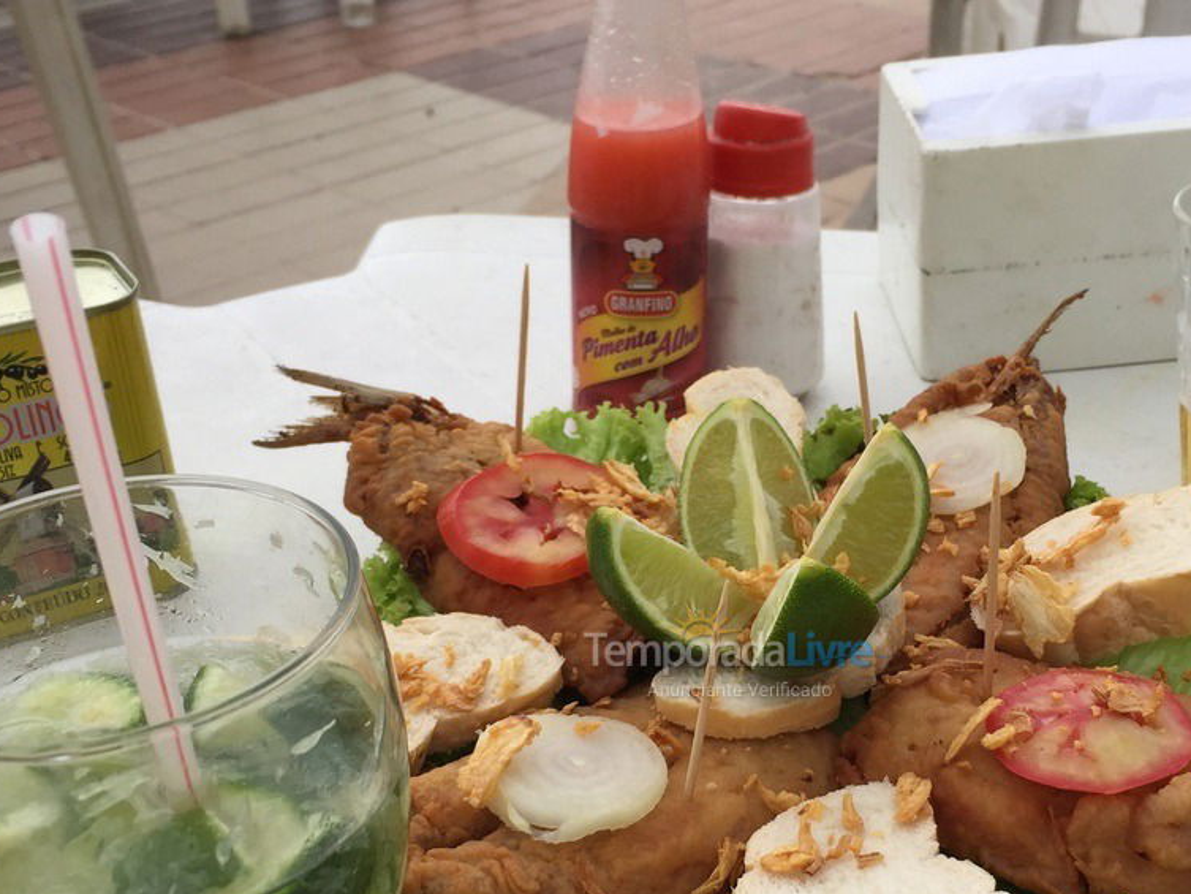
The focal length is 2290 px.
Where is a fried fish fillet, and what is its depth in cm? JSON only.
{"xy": [1155, 828], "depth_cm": 48.1}
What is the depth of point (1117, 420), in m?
0.767
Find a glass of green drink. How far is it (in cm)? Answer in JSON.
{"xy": [132, 855], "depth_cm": 38.7}
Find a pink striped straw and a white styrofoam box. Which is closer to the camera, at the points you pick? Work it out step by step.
Pink striped straw: pixel (102, 481), depth ≈ 36.6 cm
White styrofoam box: pixel (1068, 222), depth ≈ 76.6 cm
Depths: 36.6 < 76.6
Closer to the camera: pink striped straw
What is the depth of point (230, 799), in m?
0.394
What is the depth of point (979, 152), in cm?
74.1
